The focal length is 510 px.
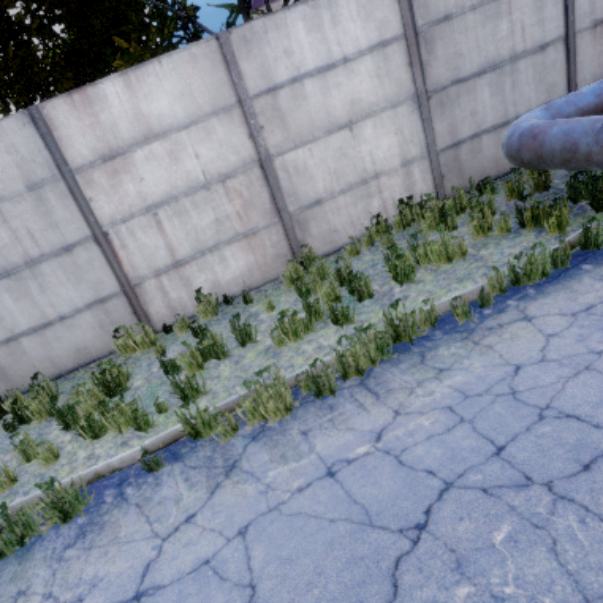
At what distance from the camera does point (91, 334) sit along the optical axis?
833 centimetres

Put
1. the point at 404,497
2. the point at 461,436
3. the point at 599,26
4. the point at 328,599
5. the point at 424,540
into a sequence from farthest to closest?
1. the point at 599,26
2. the point at 461,436
3. the point at 404,497
4. the point at 424,540
5. the point at 328,599

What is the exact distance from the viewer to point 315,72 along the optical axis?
28.2ft

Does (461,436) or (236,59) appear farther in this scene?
(236,59)

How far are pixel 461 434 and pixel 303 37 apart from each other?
679cm

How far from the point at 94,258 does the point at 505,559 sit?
23.8 feet

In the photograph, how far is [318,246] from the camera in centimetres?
929

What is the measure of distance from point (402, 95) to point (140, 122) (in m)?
4.33

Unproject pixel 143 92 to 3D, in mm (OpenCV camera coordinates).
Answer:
(-2340, -2977, 7826)

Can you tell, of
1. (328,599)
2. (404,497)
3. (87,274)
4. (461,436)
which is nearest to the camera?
(328,599)

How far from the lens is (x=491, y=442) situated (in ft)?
12.5

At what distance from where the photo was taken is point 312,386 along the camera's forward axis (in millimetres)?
5049

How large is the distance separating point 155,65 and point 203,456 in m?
5.83

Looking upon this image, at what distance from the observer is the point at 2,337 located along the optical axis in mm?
7890

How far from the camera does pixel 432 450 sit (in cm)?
393

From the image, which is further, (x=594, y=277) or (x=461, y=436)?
(x=594, y=277)

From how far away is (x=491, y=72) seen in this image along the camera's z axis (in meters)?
9.49

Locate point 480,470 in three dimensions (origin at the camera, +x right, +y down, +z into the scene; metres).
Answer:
(1.29, 1.24, 3.58)

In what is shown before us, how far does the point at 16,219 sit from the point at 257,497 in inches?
236

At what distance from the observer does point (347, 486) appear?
3.84m

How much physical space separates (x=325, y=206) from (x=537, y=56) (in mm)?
4487

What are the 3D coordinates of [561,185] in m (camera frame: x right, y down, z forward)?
(4.09, -1.75, 8.62)
